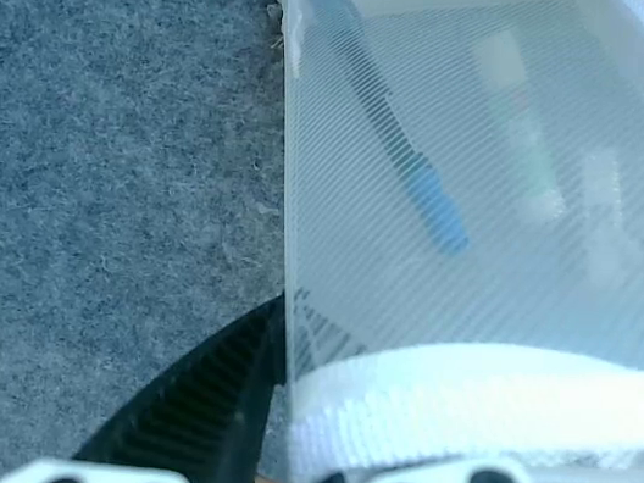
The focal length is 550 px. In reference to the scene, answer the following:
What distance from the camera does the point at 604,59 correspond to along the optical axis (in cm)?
21.6

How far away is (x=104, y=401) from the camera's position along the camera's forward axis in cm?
29.3

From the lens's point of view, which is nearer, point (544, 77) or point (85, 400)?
point (544, 77)

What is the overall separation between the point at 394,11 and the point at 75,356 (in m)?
0.23

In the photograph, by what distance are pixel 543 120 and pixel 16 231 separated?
0.25 m

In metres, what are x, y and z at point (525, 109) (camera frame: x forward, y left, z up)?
(0.208, -0.076, 0.049)

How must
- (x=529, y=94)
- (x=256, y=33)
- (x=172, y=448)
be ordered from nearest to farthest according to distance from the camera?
(x=172, y=448) → (x=529, y=94) → (x=256, y=33)

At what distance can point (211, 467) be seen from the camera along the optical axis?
0.275 feet

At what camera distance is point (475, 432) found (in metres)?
0.08

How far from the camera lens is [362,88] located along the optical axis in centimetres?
21.0

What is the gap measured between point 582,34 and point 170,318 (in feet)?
0.75

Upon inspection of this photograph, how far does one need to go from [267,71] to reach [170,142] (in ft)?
0.20

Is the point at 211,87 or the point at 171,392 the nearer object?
the point at 171,392

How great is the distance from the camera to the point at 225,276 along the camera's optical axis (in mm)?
285

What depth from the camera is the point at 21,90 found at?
0.27 metres

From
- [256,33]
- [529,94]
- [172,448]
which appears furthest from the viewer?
[256,33]

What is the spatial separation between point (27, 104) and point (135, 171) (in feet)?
0.20

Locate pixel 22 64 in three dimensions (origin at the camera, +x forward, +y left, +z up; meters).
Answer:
(0.264, 0.145, 0.086)

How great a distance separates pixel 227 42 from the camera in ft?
0.87

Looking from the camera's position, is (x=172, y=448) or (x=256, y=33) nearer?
(x=172, y=448)

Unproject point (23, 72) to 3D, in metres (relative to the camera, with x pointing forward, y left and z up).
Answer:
(0.265, 0.145, 0.082)

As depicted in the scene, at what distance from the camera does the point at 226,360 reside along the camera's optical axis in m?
0.11

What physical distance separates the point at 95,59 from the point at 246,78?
0.07 metres
